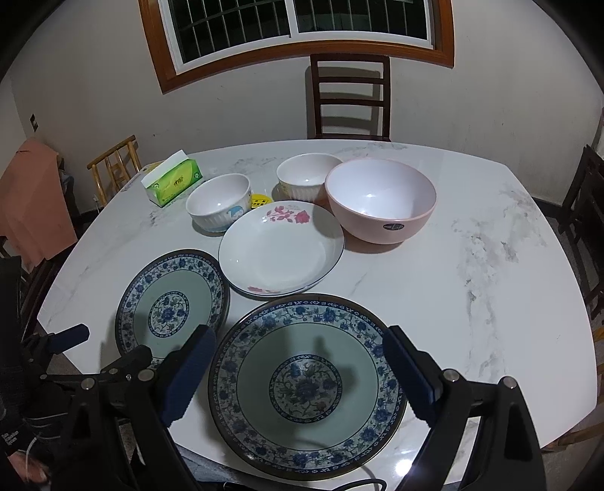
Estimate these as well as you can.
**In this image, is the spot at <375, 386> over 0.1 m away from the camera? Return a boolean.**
True

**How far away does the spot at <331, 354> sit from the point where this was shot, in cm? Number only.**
22.7

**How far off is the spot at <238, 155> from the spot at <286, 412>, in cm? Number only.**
61.3

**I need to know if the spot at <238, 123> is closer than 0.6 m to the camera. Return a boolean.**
False

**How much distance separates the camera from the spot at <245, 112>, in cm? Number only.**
101.8

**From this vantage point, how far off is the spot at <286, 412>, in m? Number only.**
0.194

